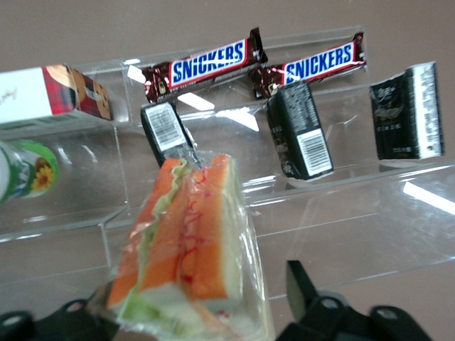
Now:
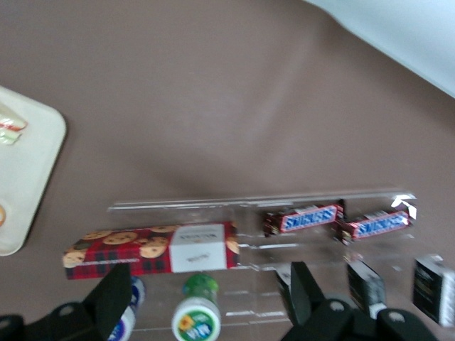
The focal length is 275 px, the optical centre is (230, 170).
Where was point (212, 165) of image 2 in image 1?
[72, 22]
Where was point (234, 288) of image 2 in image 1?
[128, 201]
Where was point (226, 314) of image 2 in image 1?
hidden
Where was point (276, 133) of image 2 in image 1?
out of view
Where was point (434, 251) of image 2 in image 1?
hidden
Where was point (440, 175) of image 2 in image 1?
[396, 10]
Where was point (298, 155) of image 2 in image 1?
out of view
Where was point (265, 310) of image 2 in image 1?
hidden
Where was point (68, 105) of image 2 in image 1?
out of view
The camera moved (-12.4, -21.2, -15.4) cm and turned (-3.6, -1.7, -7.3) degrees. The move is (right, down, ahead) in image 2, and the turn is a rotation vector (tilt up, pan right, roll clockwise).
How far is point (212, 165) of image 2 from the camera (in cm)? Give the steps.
Match in image 1: (72, 22)
Lens distortion: small
Without the rotation = (72, 22) rotated by (3.6, 1.7, 7.3) degrees = (98, -18)
Disparity in y = -18 - 165 = -183 px
Pixels from centre = -18 - 170 = -188 px
Depth = (focal length * move down - pixels from centre * move ahead) / disparity = (275 * (-21.2) - (-188) * (-15.4)) / (-183) = (-5830 - 2895.2) / (-183) = -8725.2 / (-183) = 47.7 cm
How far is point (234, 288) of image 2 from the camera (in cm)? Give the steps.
Match in image 1: (128, 201)
Lens distortion: small
Without the rotation = (128, 201) rotated by (3.6, 1.7, 7.3) degrees = (136, 171)
Disparity in y = 171 - 288 = -117 px
Pixels from centre = 171 - 170 = 1 px
Depth = (focal length * move down - pixels from centre * move ahead) / disparity = (275 * (-21.2) - 1 * (-15.4)) / (-117) = (-5830 - (-15.4)) / (-117) = -5814.6 / (-117) = 49.7 cm
